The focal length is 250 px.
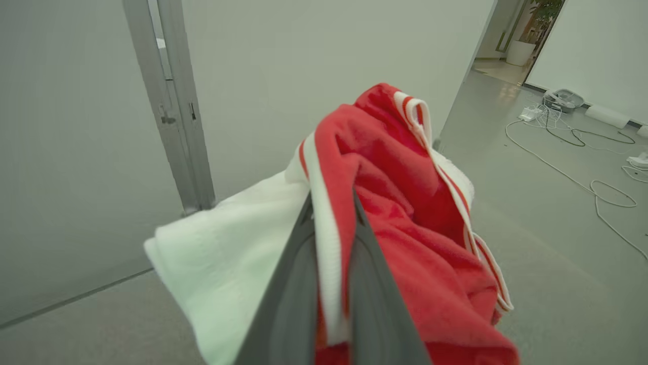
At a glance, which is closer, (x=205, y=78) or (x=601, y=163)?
(x=205, y=78)

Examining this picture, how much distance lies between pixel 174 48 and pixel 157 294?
395 mm

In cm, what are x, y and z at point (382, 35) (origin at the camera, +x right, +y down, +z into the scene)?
(15.7, -37.3, 65.5)

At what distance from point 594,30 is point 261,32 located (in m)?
3.828

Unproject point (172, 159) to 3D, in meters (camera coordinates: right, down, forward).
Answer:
(-0.326, -0.033, 0.529)

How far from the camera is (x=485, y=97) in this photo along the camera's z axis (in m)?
2.709

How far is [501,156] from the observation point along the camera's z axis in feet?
5.431

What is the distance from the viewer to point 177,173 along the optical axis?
0.551 m

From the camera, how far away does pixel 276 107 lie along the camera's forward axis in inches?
23.49

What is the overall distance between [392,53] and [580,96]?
332.1 cm

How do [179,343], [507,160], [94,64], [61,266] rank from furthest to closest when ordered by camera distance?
1. [507,160]
2. [61,266]
3. [94,64]
4. [179,343]

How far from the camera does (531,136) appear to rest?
6.502ft

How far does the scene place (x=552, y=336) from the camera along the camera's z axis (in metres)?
0.328

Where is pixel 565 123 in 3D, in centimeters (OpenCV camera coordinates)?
(233.4, -50.2, 230.2)

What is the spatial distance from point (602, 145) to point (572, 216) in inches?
55.04

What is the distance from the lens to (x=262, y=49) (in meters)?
0.510

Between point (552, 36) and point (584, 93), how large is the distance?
78.8cm

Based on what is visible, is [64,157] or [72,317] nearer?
[72,317]

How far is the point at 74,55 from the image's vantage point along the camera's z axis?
1.164 ft

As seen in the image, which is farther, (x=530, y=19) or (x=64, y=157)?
(x=530, y=19)

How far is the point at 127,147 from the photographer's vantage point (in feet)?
1.528

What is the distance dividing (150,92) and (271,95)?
9.32 inches

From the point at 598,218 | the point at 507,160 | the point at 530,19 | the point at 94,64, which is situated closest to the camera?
the point at 94,64
